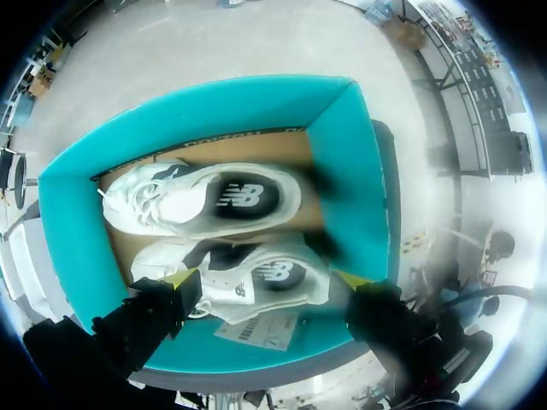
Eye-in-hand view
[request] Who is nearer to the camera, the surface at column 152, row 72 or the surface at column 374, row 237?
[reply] Pretty sure it's the surface at column 374, row 237.
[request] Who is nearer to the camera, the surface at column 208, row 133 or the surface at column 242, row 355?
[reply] Pretty sure it's the surface at column 242, row 355.
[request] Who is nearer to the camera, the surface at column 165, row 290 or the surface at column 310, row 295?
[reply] Pretty sure it's the surface at column 165, row 290.
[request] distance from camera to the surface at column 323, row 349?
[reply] It's about 151 mm away.
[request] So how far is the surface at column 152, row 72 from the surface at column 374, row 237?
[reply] Best guess: 506 mm.
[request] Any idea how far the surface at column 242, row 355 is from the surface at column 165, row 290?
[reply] 171 mm or so.
